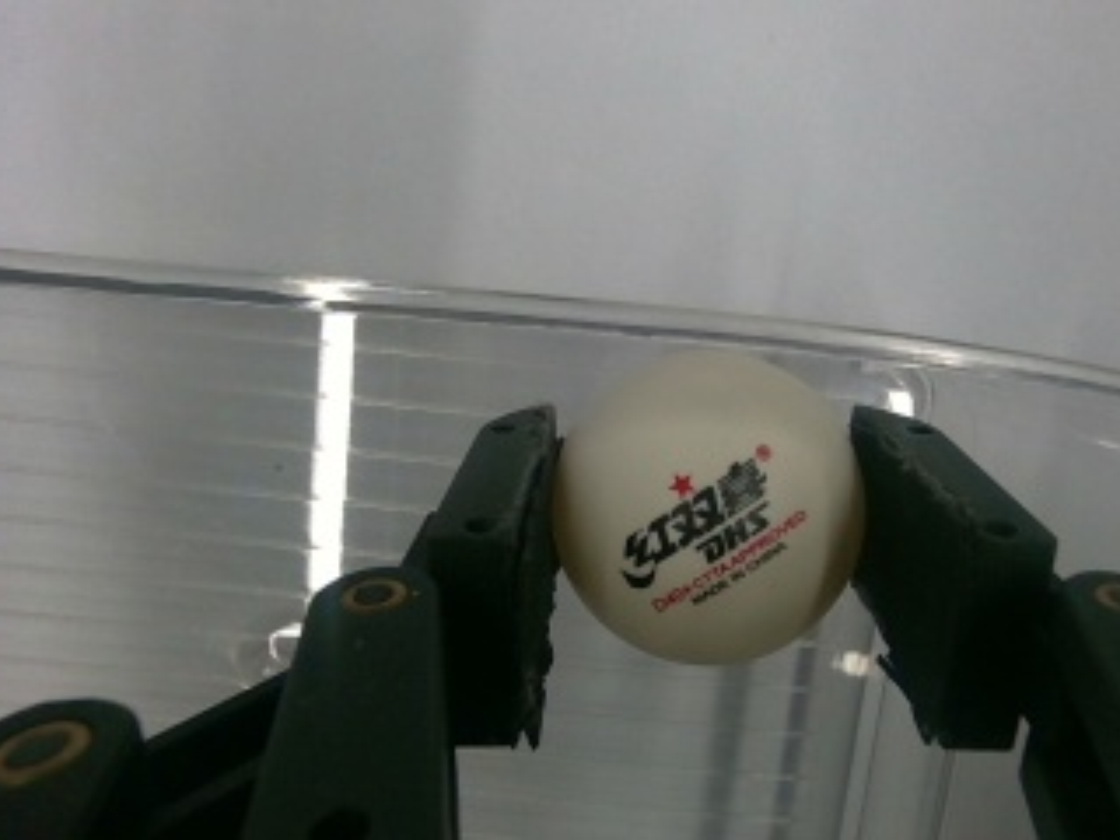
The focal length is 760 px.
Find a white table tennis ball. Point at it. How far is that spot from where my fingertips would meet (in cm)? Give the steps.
Where the fingertips would meet: pixel (706, 463), depth ≈ 11.2 cm
White table tennis ball: pixel (705, 477), depth ≈ 8.3 cm
Ahead = object depth − fingertip depth = 8.3 − 11.2 = -2.9 cm
Right of the fingertips ≈ -0.3 cm
Down from the fingertips ≈ 0.0 cm
Distance = √(ahead² + right² + down²) = √((-2.9)² + (-0.3)² + 0.0²) = 2.9 cm
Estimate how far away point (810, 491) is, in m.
0.087
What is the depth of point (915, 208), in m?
0.143
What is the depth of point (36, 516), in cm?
15.3
